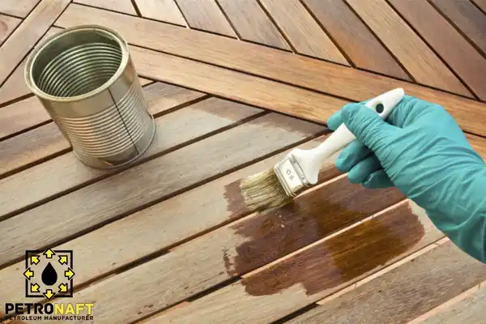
Which object, the white brush handle at (343, 136) or the metal can at (92, 95), has the longer longest side?
The metal can.
Which object, the can rim at (61, 35) or the paint brush at (304, 163), has the longer longest side?
The paint brush.
Does the metal can at (92, 95) fit in 7 inches of space side to side? Return a boolean.
True
Would a 0.8 inches slot accommodate the paint brush at (304, 163) widthwise? Return a boolean.
False
